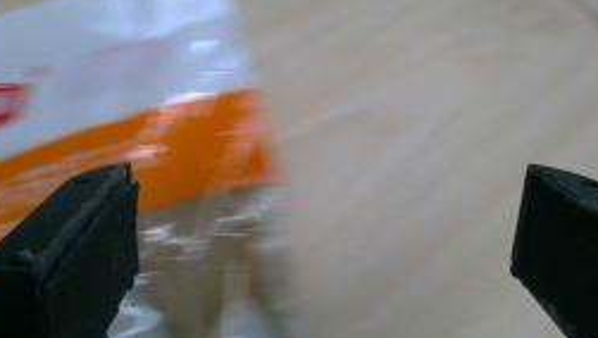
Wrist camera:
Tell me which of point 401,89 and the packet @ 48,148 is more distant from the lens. point 401,89
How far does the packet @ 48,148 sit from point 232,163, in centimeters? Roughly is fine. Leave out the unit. 7
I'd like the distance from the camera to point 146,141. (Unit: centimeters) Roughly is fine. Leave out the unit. 18
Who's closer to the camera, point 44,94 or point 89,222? point 89,222
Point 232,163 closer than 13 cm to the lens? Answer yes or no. no
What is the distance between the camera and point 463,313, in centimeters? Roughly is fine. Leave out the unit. 19
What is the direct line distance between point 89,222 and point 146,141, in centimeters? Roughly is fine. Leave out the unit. 11
